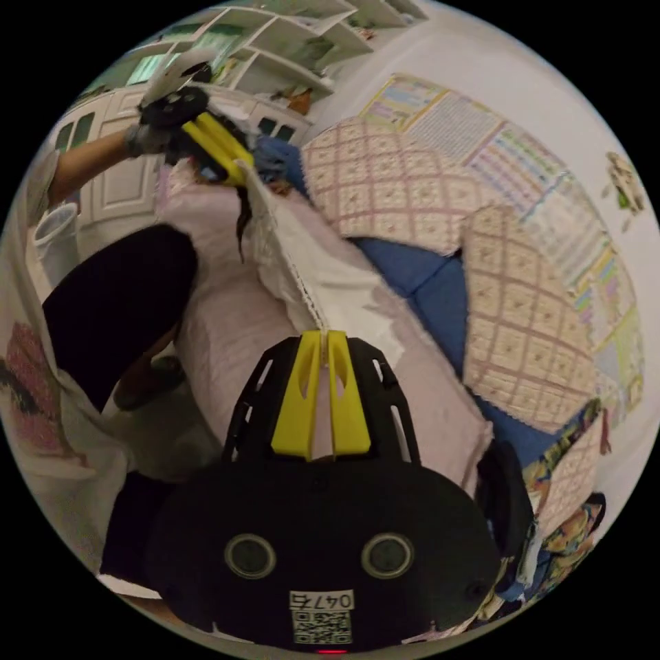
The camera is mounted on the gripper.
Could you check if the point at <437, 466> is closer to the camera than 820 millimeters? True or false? true
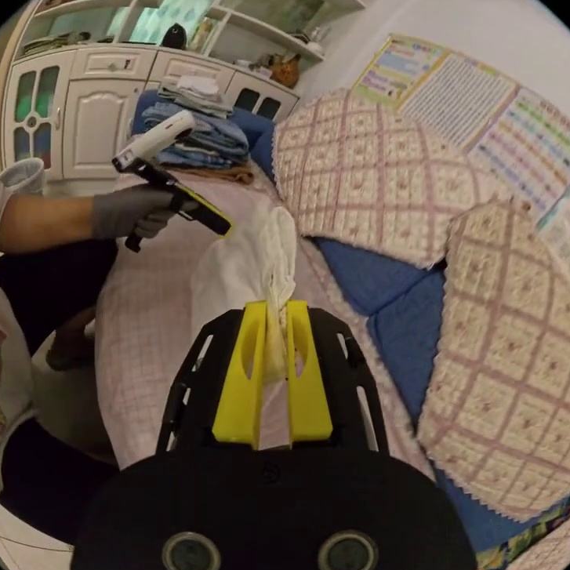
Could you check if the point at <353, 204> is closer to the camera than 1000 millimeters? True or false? true
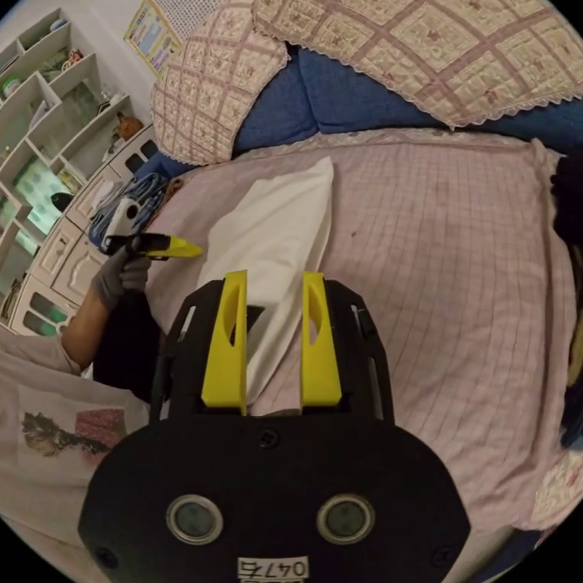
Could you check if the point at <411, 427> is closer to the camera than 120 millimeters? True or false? false
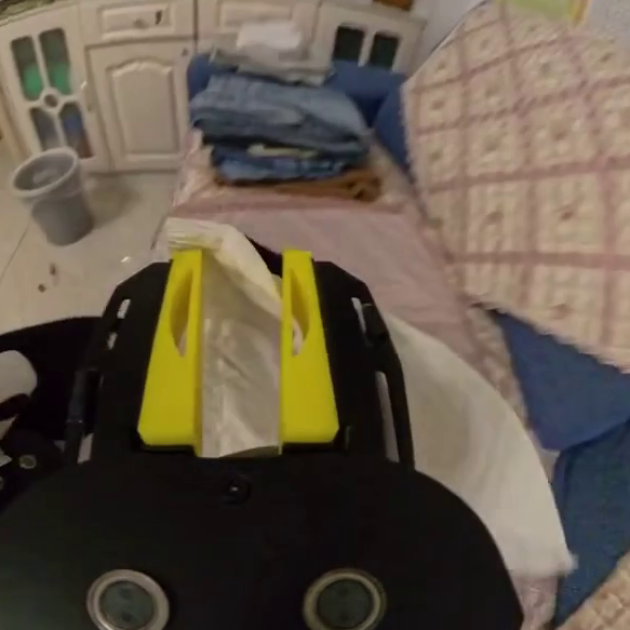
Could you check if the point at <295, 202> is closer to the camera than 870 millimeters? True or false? true
